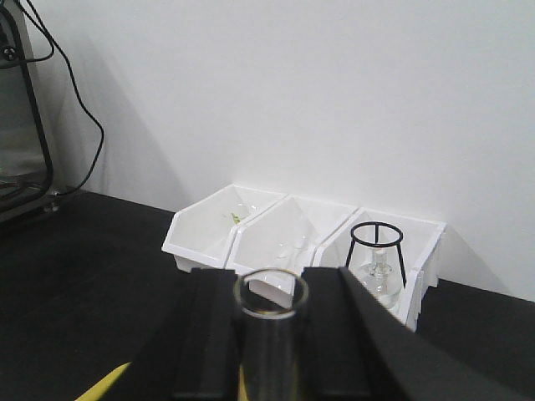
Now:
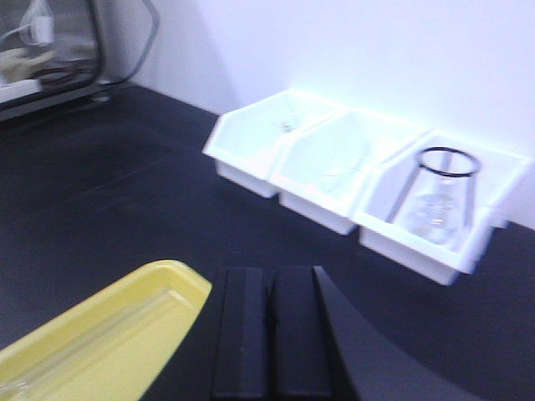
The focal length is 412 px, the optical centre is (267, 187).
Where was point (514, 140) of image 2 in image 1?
[428, 209]
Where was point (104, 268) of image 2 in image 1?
[70, 380]
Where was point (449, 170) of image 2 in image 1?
[380, 241]
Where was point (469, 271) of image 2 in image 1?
[414, 329]
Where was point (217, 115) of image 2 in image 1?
[170, 213]
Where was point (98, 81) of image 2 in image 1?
[48, 193]
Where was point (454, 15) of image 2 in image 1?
[361, 115]
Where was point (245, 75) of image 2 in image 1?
[193, 174]
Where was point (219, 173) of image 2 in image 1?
[177, 267]
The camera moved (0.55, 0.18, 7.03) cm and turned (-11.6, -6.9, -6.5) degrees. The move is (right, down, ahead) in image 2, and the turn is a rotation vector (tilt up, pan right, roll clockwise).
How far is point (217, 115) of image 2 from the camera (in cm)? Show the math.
Match in image 1: (170, 213)
Lens distortion: small
With the camera's turn undone = (170, 213) rotated by (11.6, 6.9, 6.5) degrees = (223, 121)
Disparity in x = 223 - 217 = 6 px, too small to triangulate
Estimated depth ~ 103.6 cm
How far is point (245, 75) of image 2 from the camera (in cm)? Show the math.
Match in image 1: (193, 174)
Lens distortion: small
With the camera's turn undone = (193, 174) rotated by (11.6, 6.9, 6.5) degrees = (249, 84)
Disparity in y = 84 - 75 = 9 px, too small to triangulate
Estimated depth ~ 92.8 cm
